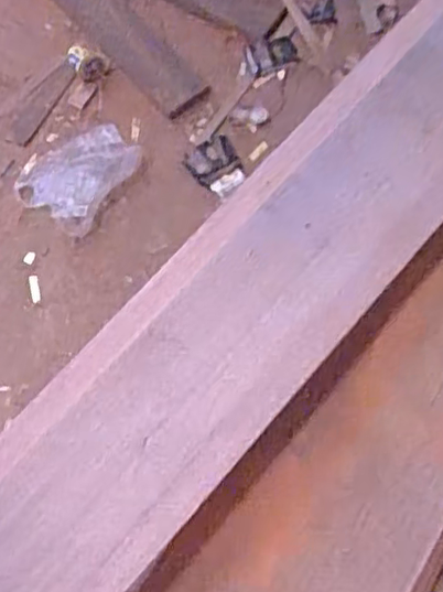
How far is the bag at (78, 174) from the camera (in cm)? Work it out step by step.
Endpoints: (115, 125), (47, 211)
Physical size ≈ 22.6 cm
Apparent size = sqrt((115 - 47)^2 + (211 - 125)^2) = 110 px
Focal length ≈ 710 px
Distance from the camera = focal length * physical size / apparent size = 710 * 22.6 / 110 = 145.9 cm
